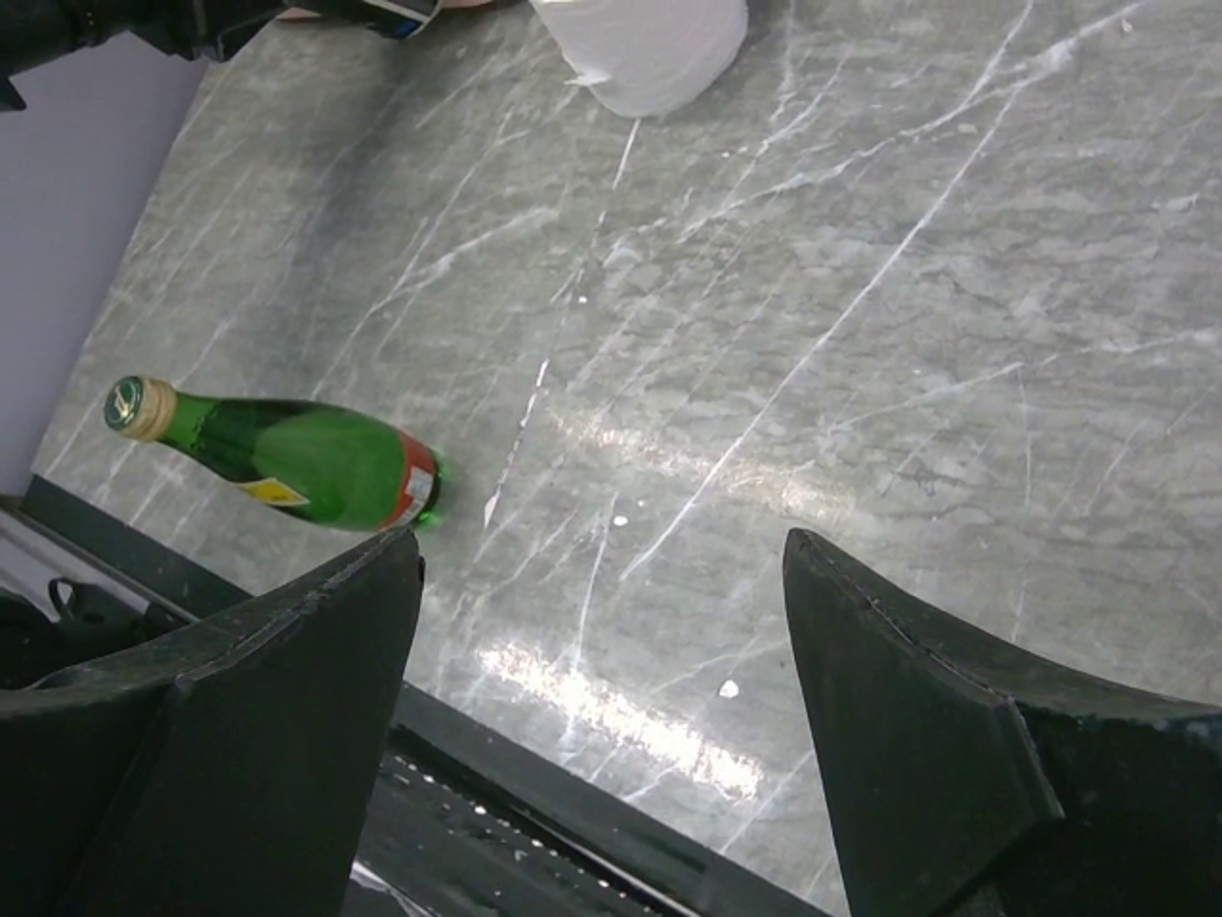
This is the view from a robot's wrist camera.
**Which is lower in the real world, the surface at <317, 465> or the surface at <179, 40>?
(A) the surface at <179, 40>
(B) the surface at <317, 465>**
(B)

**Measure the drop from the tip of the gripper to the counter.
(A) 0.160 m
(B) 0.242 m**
(B)

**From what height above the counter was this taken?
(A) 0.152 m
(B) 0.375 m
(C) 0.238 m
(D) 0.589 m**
(B)

